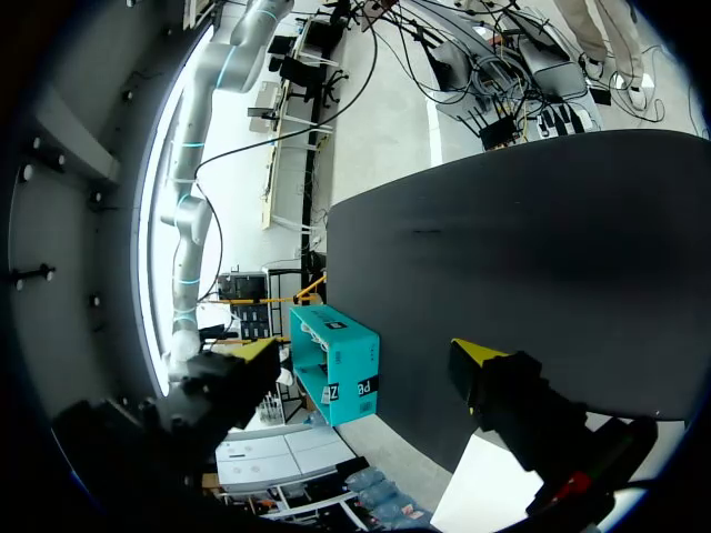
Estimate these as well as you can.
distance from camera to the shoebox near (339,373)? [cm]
Estimated at 56cm.
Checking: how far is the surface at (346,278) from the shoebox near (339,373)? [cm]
Just about 34cm.
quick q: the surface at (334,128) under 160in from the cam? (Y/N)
Y
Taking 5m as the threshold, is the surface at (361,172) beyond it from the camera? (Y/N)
N
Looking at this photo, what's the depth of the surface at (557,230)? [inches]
About 10in.
